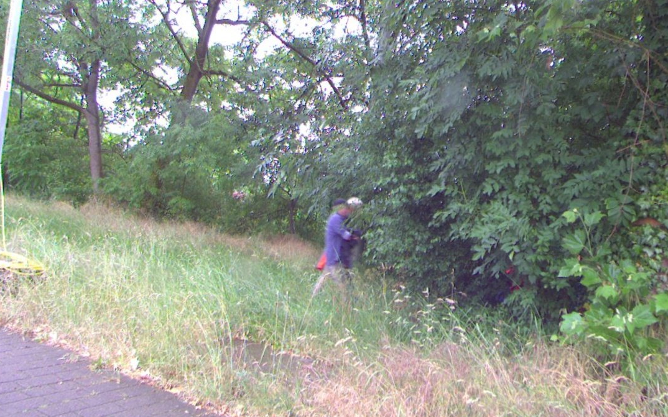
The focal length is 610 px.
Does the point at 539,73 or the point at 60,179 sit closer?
the point at 539,73

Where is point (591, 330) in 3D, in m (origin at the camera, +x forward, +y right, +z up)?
(3.55, 1.54, -0.70)

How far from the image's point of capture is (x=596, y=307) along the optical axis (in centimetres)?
390

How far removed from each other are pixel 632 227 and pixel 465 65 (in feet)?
5.26

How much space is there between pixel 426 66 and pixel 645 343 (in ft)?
8.45

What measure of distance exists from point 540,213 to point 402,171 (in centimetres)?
135

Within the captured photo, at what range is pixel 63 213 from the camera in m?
14.1

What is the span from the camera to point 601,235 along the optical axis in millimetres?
4279

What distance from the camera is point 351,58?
4989 mm

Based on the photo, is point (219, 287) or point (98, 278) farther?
point (219, 287)

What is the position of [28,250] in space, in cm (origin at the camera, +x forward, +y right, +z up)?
(628, -297, -40)

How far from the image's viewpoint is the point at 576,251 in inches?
157

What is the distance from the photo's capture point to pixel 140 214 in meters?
15.0

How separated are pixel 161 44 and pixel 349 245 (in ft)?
28.2

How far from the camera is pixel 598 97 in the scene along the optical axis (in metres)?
5.40

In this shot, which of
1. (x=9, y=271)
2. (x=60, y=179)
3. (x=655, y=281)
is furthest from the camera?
(x=60, y=179)

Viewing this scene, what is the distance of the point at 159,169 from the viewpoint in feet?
53.5

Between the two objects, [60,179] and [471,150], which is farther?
[60,179]

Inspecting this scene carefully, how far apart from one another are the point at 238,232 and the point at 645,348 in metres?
14.1

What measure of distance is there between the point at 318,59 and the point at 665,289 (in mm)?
3126

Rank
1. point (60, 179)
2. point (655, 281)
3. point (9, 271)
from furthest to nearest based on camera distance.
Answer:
point (60, 179) > point (9, 271) > point (655, 281)

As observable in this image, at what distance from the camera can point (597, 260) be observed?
3.92 m

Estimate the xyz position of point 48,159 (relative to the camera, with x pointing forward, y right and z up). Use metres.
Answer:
(17.31, -7.67, 1.28)
